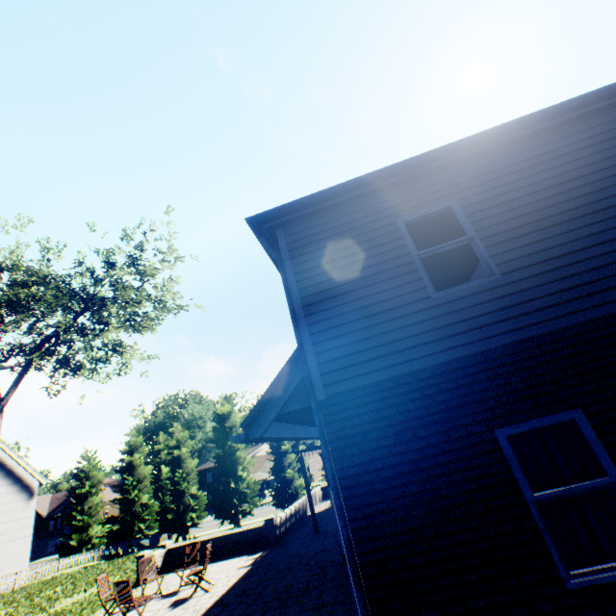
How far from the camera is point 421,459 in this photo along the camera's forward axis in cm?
395

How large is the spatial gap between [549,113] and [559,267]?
263 centimetres

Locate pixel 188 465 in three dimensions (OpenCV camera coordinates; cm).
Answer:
(-1229, 1614, 3159)

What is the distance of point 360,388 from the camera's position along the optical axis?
4.45m

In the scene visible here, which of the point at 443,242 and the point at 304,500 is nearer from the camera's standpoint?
the point at 443,242

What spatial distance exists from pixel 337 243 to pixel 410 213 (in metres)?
1.36

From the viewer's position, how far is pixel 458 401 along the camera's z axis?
4.09m

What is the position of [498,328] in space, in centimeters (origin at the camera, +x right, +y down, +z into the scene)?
(267, 29, 432)

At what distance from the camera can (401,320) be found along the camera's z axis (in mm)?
4680

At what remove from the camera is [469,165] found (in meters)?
5.44

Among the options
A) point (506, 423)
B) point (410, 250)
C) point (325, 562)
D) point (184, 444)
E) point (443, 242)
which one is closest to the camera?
point (506, 423)

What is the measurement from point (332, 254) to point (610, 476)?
4539 millimetres

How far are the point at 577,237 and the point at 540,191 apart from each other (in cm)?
96

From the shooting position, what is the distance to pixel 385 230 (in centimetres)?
533

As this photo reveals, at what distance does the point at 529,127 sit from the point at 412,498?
19.7ft

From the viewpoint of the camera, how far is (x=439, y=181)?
5457mm

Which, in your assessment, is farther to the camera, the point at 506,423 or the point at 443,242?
the point at 443,242

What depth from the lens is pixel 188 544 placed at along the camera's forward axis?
1100 centimetres

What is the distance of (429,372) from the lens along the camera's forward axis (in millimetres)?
4309

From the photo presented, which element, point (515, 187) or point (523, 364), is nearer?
point (523, 364)

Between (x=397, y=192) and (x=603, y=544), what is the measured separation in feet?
18.0

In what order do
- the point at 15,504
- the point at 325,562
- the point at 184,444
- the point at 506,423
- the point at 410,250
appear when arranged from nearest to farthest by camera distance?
the point at 506,423
the point at 410,250
the point at 325,562
the point at 15,504
the point at 184,444

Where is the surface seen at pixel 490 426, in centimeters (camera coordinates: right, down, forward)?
(231, 151, 391)
